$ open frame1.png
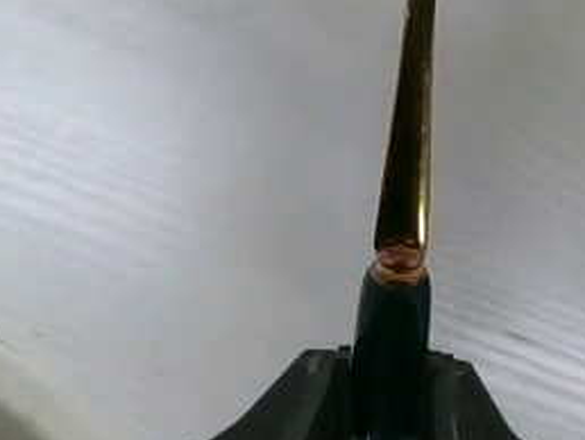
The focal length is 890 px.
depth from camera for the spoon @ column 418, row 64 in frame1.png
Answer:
11.6 cm.
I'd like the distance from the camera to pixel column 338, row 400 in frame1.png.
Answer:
12.3 cm.
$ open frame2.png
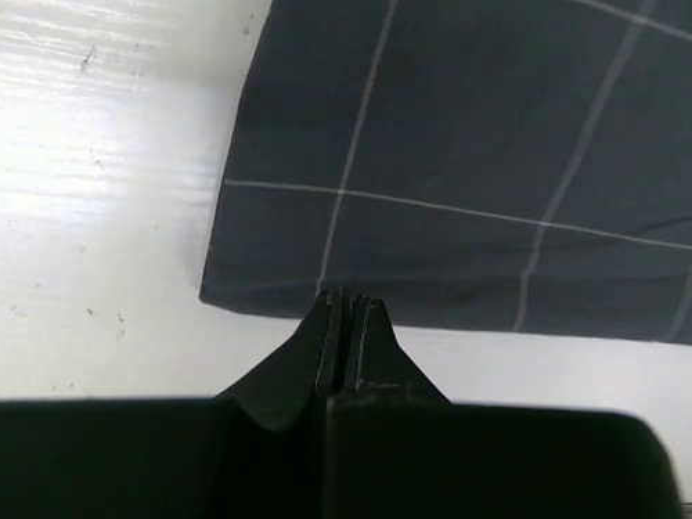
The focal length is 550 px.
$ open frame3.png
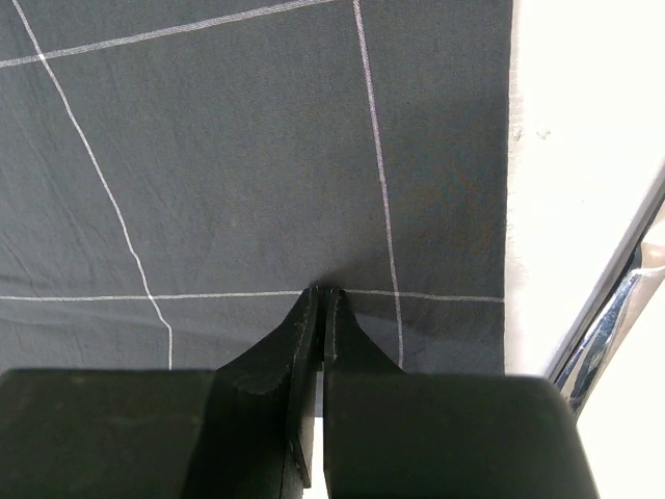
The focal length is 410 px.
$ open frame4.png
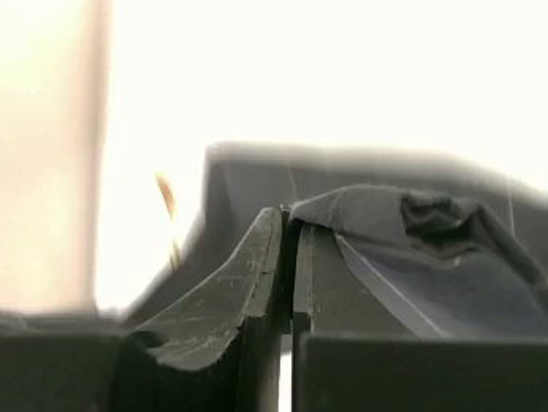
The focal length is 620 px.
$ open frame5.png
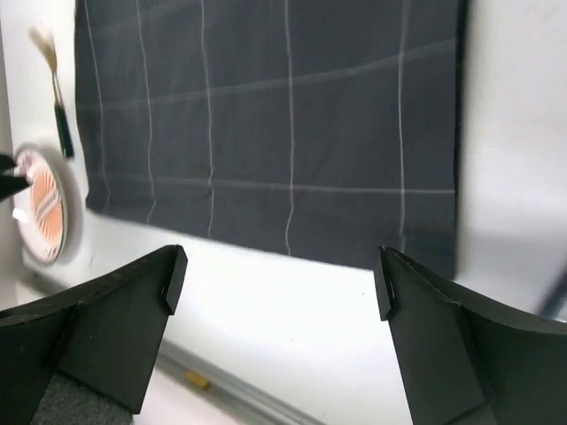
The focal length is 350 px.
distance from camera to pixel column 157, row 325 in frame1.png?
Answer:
21.6 cm.
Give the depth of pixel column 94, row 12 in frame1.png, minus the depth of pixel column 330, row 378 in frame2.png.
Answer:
9.4 cm.
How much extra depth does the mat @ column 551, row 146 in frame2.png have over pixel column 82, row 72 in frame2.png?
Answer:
4.6 cm.
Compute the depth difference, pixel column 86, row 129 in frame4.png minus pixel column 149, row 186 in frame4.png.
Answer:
10.7 cm.
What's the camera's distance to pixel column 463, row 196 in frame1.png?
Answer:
19.8 cm.
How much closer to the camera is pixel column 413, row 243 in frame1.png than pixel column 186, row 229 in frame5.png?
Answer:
26.0 cm.
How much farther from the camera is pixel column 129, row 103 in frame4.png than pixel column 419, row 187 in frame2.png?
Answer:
54.3 cm.
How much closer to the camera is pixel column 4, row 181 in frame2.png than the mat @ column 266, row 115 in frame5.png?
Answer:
12.2 cm.
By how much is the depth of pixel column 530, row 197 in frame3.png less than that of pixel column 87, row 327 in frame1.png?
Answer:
9.9 cm.
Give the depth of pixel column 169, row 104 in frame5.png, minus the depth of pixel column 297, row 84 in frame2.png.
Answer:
20.0 cm.
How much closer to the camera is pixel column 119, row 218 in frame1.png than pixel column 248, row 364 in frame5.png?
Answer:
16.0 cm.
